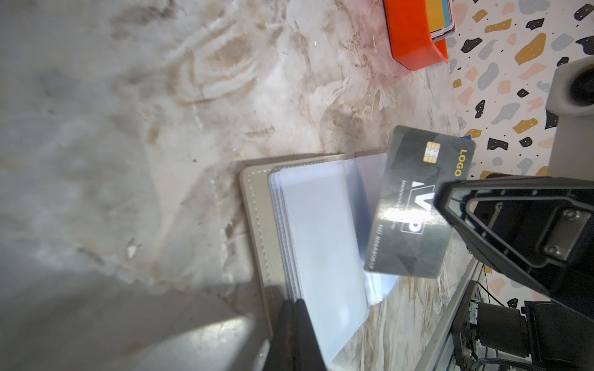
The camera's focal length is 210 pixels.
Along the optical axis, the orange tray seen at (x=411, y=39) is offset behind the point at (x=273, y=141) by 12.0cm.
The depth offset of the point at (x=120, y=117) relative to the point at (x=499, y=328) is -24.6cm.
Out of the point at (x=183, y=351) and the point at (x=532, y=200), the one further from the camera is the point at (x=532, y=200).
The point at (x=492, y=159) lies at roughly 56.5cm from the camera.
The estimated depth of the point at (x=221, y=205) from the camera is 8.7cm.
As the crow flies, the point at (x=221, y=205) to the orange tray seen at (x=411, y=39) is 27.1cm.
